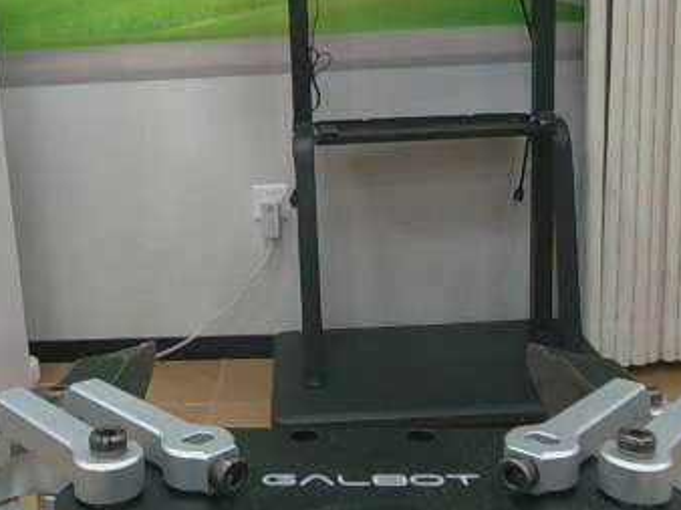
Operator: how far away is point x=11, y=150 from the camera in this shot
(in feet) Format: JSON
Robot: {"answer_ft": 6.0}
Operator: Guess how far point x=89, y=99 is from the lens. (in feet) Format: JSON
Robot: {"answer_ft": 5.9}
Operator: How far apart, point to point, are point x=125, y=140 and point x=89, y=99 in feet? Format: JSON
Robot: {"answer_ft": 0.4}
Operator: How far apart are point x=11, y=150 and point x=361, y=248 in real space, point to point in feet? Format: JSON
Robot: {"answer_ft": 2.8}
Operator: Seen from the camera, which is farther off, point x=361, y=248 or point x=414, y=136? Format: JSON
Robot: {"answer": "point x=361, y=248"}
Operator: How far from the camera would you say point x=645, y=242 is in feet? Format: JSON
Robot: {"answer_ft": 5.7}
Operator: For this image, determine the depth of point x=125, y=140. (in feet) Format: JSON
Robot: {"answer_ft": 6.0}
